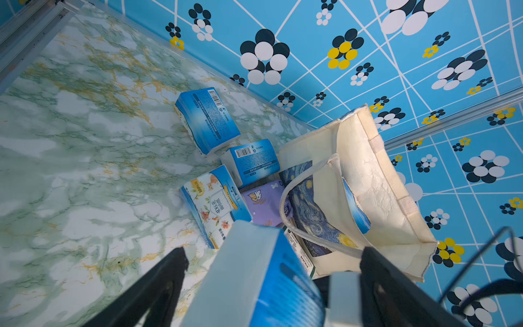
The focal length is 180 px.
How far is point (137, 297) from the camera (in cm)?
6.9
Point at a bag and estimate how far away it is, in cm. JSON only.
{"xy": [400, 235], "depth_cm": 45.4}
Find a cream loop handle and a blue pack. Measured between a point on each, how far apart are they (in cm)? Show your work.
Cream loop handle: pixel (313, 168), depth ≈ 37.4 cm
Blue pack: pixel (207, 121), depth ≈ 41.5 cm
Offset across the image ≈ 24.9 cm
Depth offset = 41.5 − 37.4 = 4.1 cm
Straight-line distance = √(offset across the image² + depth offset²) = √(24.9² + 4.1²) = 25.2 cm
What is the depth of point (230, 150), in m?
0.432
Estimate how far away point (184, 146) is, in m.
0.433
